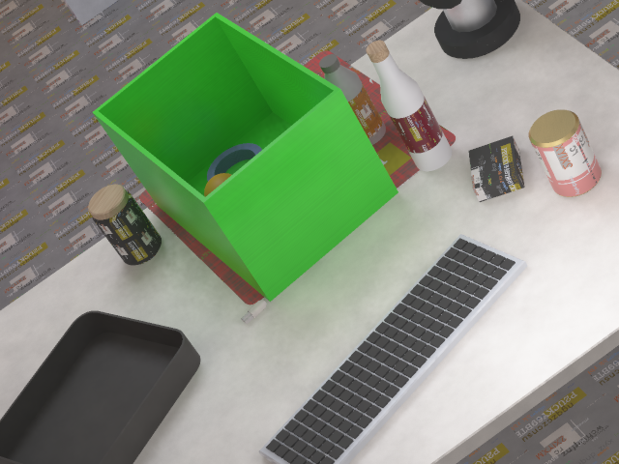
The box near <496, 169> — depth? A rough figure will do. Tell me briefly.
Looks like 2.4 m.

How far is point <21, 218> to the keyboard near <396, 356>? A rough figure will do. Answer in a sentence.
That's roughly 2.0 m.

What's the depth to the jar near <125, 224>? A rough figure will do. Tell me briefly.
Roughly 2.6 m from the viewpoint.

